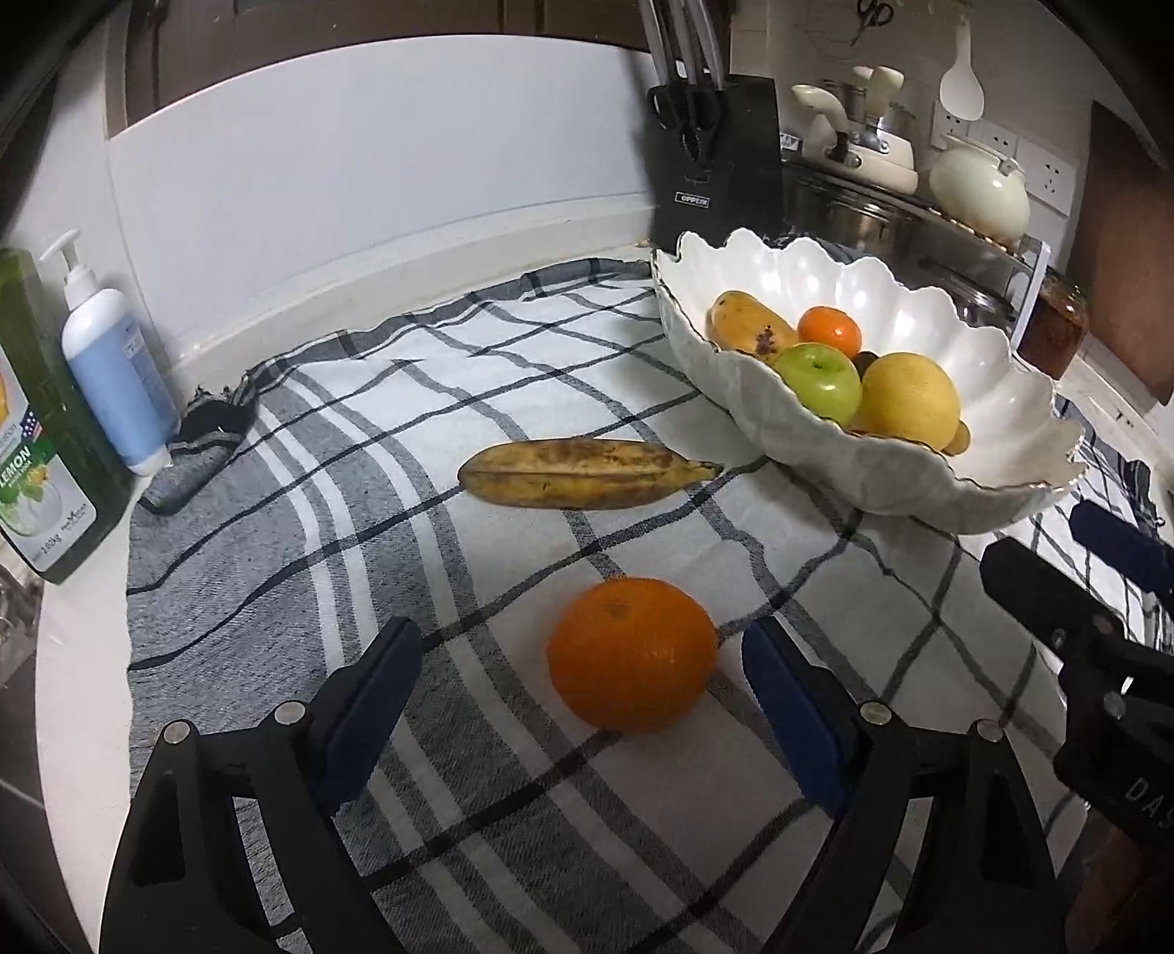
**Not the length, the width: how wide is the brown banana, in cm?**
2.8cm

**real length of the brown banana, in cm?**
10.6cm

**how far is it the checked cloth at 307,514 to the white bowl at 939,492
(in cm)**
26.3cm

